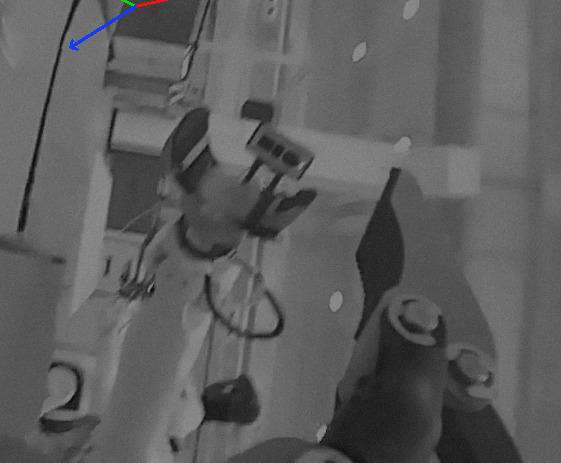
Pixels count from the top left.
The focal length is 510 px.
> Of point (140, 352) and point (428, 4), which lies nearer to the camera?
Point (140, 352).
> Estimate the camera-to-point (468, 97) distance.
~6.31 m.
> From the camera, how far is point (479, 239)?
~6.44 m.
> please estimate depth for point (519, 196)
~6.53 m.
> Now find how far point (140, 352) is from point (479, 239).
~6.30 m.
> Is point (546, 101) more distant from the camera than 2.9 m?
Yes.
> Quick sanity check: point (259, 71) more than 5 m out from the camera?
Yes.
